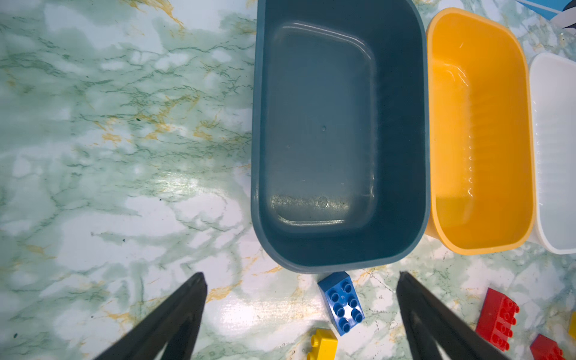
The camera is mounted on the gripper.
In the camera image, does the blue lego @ (340, 299) fail to be on the gripper's left?

yes

If this image were spun half a turn, would the gripper appear left of the blue lego @ (340, 299)?

no

